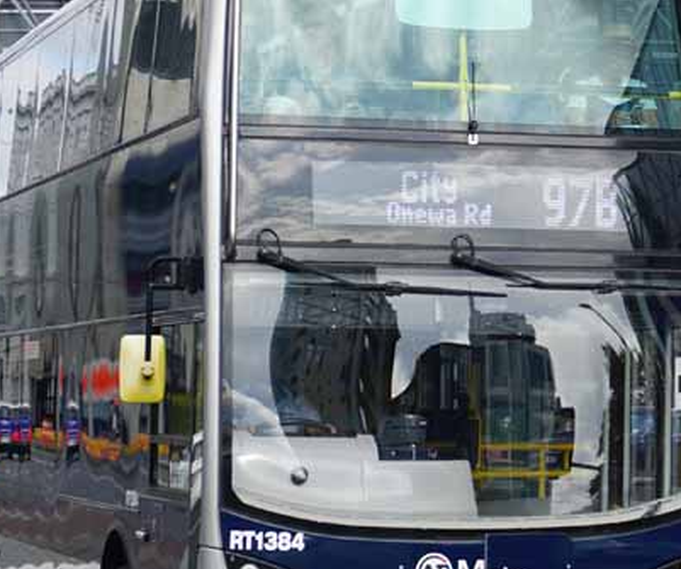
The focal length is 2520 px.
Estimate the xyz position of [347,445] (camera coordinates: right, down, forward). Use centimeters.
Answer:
(3, 68, 1065)

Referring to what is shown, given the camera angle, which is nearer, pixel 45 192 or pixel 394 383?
pixel 394 383

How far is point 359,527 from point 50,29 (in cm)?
538

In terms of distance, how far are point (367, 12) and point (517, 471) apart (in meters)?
2.11

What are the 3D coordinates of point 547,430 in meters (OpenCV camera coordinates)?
(0.88, 0.62, 10.73)

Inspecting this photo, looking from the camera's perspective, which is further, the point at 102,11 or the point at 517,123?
the point at 102,11

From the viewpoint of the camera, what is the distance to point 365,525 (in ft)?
34.6

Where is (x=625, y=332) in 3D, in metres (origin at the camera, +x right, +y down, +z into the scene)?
(1.24, 0.21, 10.95)

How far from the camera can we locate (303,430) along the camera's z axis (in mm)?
10654

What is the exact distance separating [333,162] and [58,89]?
388cm

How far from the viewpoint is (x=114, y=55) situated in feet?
42.3

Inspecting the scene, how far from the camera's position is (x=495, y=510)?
35.0ft

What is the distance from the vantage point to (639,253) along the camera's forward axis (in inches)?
434

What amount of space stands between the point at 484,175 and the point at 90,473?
3.16 m

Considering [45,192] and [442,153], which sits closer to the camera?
[442,153]

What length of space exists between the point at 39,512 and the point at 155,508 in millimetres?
3066

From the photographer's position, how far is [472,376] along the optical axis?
1078 cm

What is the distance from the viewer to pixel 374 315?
35.4 feet

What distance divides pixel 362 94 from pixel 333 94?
13 cm

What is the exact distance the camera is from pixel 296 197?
1079 centimetres

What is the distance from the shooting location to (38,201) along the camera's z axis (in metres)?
14.6
